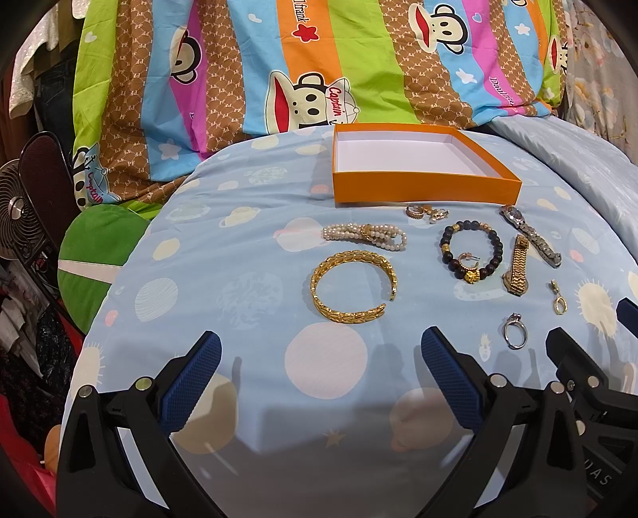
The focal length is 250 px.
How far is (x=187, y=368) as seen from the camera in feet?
0.251

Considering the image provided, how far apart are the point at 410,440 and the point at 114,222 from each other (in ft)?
1.813

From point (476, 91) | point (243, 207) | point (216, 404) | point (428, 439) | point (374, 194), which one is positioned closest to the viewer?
point (428, 439)

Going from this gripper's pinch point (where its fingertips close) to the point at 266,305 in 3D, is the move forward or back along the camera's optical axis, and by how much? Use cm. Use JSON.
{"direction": "forward", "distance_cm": 3.2}

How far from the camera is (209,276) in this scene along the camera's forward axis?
0.617 ft

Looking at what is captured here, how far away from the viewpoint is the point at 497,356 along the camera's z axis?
0.110m

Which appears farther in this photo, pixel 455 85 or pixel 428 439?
pixel 455 85

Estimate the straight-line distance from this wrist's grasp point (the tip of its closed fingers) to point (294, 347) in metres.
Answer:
0.024

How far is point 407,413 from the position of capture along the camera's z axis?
0.332 ft

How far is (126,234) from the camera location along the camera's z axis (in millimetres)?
376

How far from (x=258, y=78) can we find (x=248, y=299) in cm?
54.7

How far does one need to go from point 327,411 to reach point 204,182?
340 millimetres

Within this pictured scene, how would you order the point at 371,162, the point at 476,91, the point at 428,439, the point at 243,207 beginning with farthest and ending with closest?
the point at 476,91, the point at 371,162, the point at 243,207, the point at 428,439

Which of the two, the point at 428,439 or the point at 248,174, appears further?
the point at 248,174

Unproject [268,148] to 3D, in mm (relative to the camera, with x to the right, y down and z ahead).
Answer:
(-86, -191, 387)

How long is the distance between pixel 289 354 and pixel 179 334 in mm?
85

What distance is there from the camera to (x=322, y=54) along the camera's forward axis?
437 mm

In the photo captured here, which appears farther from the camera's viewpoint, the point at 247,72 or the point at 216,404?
the point at 247,72

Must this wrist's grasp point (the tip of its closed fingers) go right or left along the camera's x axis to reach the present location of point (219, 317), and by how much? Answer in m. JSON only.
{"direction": "left", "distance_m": 0.069}

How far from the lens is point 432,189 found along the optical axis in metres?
0.208

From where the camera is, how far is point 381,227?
0.190 metres

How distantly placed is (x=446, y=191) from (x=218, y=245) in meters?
0.222

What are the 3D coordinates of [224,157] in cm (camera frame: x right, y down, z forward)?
(-16.7, -18.0, 38.8)

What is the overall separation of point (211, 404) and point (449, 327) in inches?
5.89

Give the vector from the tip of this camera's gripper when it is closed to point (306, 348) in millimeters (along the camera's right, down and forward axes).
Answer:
(-7, 17, 6)

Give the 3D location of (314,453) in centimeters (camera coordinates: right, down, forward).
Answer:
(-0.2, 9.6, 9.3)

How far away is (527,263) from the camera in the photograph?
0.151 meters
